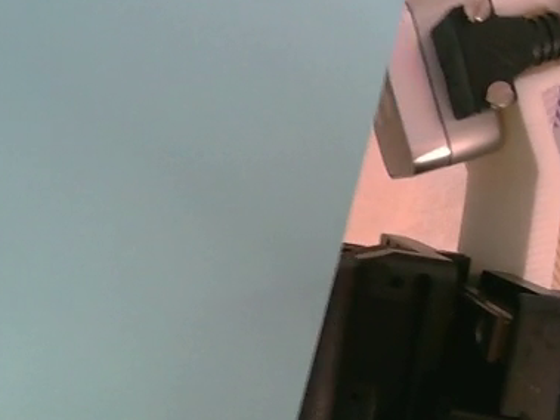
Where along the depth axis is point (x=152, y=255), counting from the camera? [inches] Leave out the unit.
4.7
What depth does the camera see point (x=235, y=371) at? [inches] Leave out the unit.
4.6
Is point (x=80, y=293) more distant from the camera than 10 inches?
no
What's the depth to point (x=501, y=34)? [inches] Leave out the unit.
5.6
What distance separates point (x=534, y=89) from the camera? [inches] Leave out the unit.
5.7
